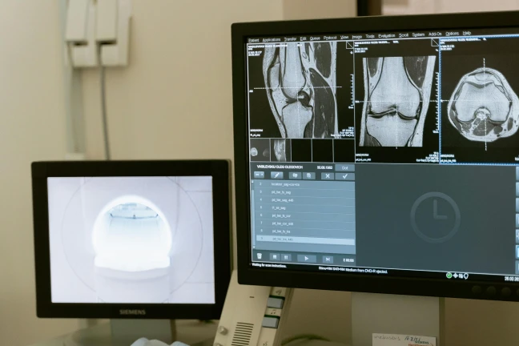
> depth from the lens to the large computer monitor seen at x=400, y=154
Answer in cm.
132.3
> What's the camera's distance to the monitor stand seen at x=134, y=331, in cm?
156.6
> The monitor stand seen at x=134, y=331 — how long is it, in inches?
8.8
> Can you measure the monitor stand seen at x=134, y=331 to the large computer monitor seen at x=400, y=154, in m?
0.503
